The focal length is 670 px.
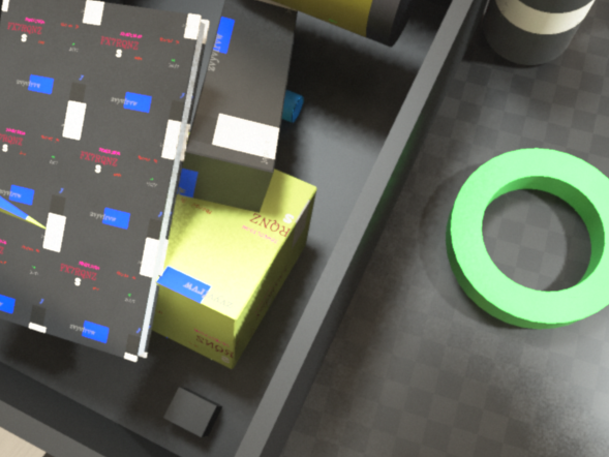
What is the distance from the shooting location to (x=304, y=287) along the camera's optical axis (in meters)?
0.434

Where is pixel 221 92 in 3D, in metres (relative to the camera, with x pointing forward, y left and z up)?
(0.372, 0.046, 0.076)

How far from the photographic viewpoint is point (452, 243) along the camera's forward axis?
0.417 meters

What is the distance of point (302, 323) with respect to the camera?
1.017 ft

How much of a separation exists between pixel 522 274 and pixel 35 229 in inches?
11.69

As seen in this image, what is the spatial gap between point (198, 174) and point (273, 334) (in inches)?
4.92

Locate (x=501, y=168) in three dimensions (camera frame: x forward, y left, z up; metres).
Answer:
(0.430, -0.128, 0.039)

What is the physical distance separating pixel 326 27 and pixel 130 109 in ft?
0.669

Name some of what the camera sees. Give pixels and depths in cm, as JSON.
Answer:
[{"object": "block", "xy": [192, 412], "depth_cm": 39.5}, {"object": "box", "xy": [240, 103], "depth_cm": 37.1}]

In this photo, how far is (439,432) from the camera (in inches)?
16.03

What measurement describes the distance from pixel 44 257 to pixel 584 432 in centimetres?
32.9

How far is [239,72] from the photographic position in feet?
1.263

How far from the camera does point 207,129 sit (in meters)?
0.354

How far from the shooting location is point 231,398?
416 mm

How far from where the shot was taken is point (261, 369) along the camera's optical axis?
420mm
